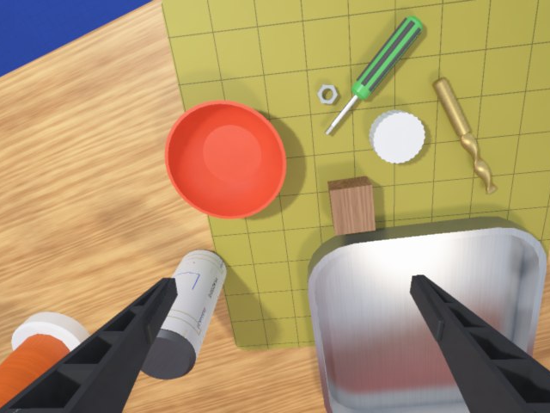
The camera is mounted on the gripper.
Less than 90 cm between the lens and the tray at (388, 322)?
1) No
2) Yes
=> 2
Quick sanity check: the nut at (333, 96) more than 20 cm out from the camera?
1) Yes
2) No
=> 1
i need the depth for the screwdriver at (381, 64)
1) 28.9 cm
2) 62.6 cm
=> 1
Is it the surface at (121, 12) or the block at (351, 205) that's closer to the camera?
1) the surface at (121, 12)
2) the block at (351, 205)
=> 2
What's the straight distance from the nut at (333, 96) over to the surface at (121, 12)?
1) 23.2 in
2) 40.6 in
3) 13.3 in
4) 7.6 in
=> 2
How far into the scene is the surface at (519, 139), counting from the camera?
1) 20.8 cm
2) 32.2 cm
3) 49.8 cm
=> 2
